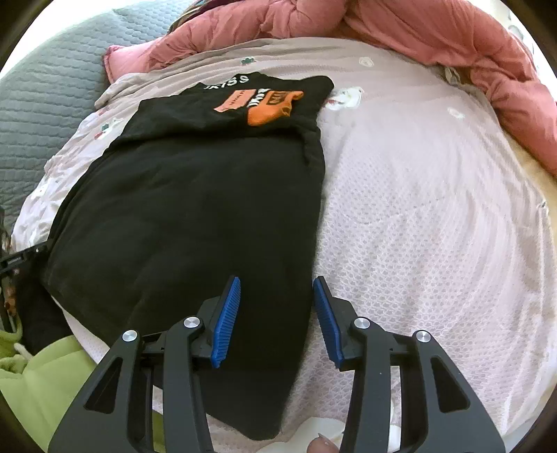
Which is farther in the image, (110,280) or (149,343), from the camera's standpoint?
(110,280)

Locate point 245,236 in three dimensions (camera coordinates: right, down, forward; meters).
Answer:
(-0.020, 0.005, 0.140)

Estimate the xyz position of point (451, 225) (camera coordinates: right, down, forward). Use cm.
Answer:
(14.1, -0.3, 13.0)

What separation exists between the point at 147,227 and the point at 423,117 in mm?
360

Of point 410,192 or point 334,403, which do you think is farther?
point 410,192

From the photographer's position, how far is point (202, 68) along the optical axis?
0.441 m

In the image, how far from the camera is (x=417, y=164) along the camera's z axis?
17.2 cm

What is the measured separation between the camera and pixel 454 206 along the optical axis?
0.139 metres

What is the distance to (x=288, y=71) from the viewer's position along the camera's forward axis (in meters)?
0.335

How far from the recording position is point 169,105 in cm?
29.6

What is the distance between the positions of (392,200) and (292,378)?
146 mm

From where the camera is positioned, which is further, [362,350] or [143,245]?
[143,245]

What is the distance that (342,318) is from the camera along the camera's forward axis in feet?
0.259

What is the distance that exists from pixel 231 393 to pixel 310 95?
0.332m

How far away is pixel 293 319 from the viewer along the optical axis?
0.356 feet

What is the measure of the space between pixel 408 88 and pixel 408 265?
344 mm

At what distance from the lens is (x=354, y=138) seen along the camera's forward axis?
0.200m

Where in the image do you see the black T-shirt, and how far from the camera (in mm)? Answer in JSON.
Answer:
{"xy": [195, 216], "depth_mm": 156}
